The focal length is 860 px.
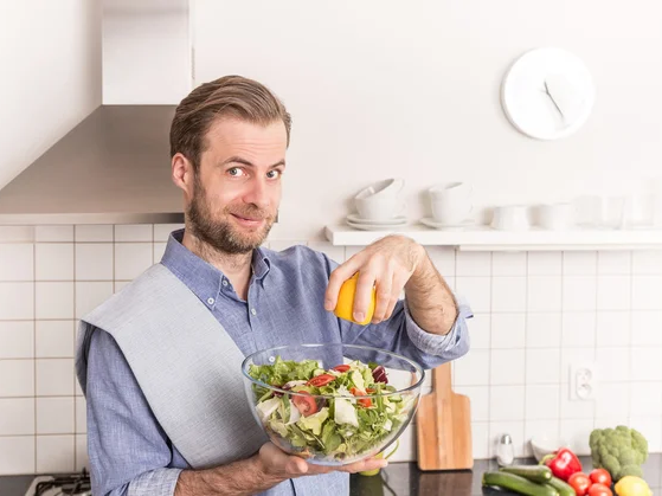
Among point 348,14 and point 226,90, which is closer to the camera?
point 226,90

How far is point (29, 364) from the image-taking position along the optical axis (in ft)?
7.86

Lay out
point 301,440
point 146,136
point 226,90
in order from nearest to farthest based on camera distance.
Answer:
point 301,440 → point 226,90 → point 146,136

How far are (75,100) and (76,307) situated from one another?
22.5 inches

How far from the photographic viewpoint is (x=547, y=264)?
2.55 meters

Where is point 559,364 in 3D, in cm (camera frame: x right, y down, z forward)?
(68, 35, 257)

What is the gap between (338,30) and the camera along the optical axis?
7.98 feet

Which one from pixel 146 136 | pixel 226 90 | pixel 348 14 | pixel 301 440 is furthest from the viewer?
pixel 348 14

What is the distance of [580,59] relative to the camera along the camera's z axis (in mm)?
2534

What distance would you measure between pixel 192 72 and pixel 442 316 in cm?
115

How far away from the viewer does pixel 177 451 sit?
4.74 feet

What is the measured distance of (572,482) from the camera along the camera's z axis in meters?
2.27

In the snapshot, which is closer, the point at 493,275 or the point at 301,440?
the point at 301,440

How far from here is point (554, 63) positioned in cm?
251

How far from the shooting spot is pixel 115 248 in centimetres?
239

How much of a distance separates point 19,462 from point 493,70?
1.75m

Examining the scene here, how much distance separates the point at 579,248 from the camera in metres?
2.37

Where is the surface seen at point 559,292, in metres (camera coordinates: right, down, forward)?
(0.68, 0.13, 2.56)

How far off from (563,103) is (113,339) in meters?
1.62

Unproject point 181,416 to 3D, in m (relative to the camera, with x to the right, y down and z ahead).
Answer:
(-0.25, 0.28, 1.42)

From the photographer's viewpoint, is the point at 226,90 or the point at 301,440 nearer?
the point at 301,440

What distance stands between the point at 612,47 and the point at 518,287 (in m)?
0.76

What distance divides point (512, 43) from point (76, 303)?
1.45 metres
